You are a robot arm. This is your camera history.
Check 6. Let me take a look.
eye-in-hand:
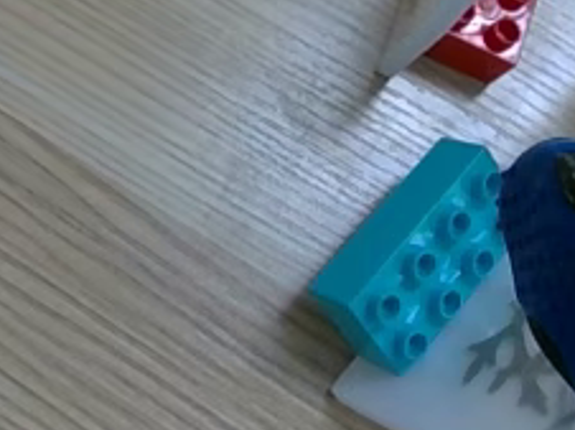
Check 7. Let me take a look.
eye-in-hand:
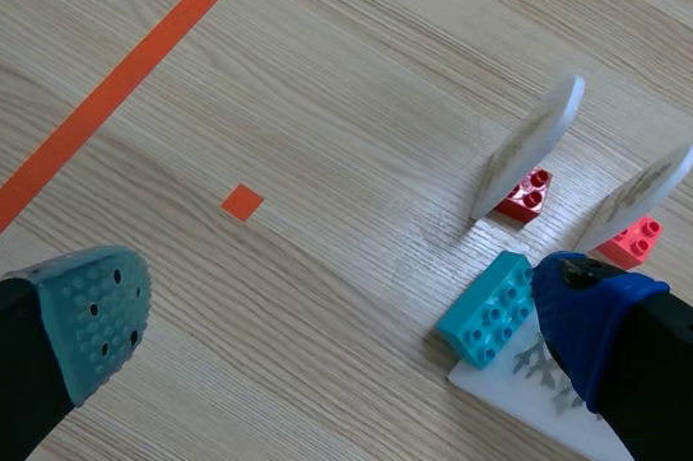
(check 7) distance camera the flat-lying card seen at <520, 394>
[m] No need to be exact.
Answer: 0.26
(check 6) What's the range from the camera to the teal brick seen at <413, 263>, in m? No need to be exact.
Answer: 0.28
